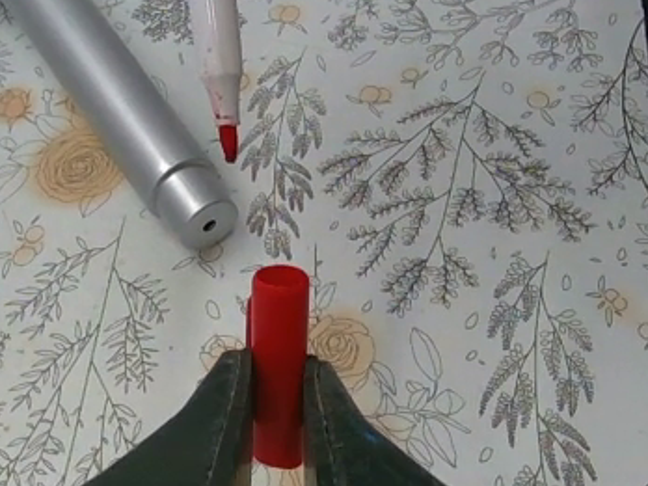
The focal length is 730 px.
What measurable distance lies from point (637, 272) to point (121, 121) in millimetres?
200

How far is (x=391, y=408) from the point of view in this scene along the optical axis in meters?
0.24

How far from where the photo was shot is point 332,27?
344 mm

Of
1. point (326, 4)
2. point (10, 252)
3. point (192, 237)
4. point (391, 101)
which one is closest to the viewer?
point (192, 237)

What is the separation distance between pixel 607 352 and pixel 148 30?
9.93 inches

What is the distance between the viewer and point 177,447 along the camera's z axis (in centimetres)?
9.1

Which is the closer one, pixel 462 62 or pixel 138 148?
pixel 138 148

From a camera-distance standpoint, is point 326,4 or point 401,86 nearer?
point 401,86

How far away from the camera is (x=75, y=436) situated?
0.804 ft

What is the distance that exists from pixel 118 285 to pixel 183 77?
0.11 m

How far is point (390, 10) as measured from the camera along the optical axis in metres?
0.35

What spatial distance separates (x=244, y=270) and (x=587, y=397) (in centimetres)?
12.8

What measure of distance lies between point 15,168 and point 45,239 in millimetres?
44

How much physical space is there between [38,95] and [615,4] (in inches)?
10.44

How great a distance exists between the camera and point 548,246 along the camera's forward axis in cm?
27.2

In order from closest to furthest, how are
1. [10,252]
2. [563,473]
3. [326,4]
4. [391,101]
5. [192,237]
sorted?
1. [563,473]
2. [192,237]
3. [10,252]
4. [391,101]
5. [326,4]

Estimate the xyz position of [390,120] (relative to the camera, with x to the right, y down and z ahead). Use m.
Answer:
(0.027, -0.051, 0.311)

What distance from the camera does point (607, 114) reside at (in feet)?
0.99

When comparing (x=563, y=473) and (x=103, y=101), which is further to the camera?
(x=103, y=101)

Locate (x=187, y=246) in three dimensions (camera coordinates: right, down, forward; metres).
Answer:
(-0.054, 0.002, 0.284)

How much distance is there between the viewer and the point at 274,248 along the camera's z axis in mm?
281

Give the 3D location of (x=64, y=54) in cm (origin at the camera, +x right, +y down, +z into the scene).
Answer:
(-11.1, -8.0, 30.9)

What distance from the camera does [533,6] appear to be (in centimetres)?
34.0
